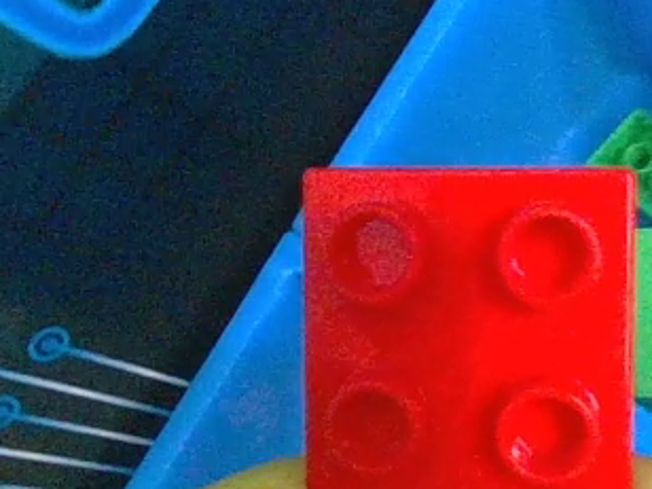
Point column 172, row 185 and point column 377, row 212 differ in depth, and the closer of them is point column 377, row 212.
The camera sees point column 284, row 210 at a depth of 43.1 cm.
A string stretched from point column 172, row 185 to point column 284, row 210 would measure 6.8 cm.
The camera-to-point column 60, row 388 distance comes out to 40.4 cm.
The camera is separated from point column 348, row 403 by 8.1 cm.
